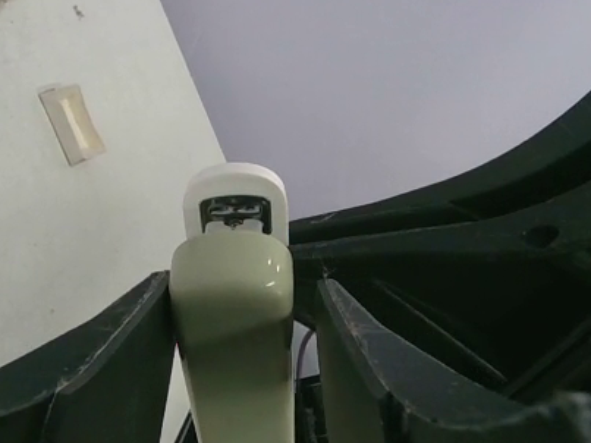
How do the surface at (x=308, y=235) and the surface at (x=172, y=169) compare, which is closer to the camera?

The surface at (x=308, y=235)

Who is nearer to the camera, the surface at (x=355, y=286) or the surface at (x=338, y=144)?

The surface at (x=355, y=286)

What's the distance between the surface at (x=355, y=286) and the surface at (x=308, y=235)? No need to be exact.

Roughly 22 millimetres

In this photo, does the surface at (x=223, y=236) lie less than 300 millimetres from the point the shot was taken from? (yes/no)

Yes

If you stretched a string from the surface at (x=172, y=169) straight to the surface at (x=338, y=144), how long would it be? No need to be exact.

Roughly 237 millimetres

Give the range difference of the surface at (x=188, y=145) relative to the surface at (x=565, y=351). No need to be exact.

Roughly 432 millimetres

